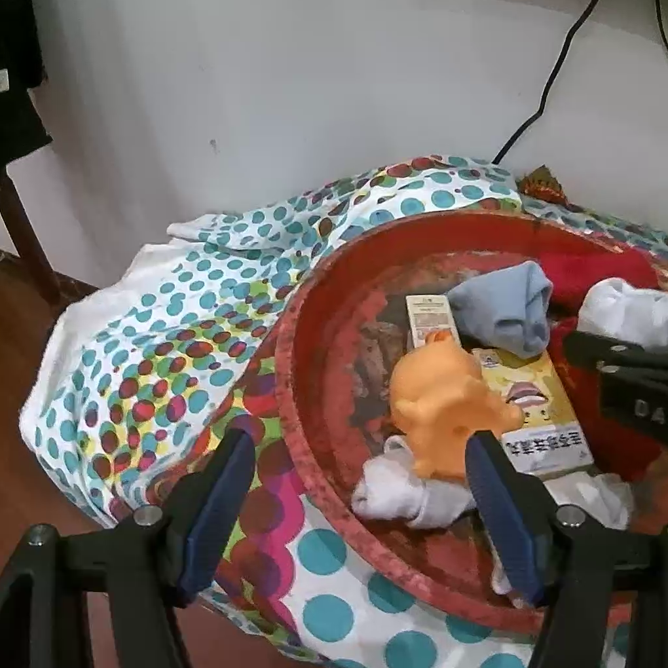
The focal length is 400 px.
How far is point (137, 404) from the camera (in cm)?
34.7
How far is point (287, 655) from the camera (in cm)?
24.6
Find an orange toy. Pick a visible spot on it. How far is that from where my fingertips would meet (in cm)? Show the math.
Where the fingertips would meet: pixel (357, 431), depth ≈ 13.1 cm
Orange toy: pixel (439, 395), depth ≈ 15.9 cm
Ahead = object depth − fingertip depth = 15.9 − 13.1 = 2.8 cm
Right of the fingertips ≈ 3.3 cm
Down from the fingertips ≈ -0.7 cm
Distance = √(ahead² + right² + down²) = √(2.8² + 3.3² + (-0.7)²) = 4.4 cm
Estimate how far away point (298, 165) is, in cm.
57.1
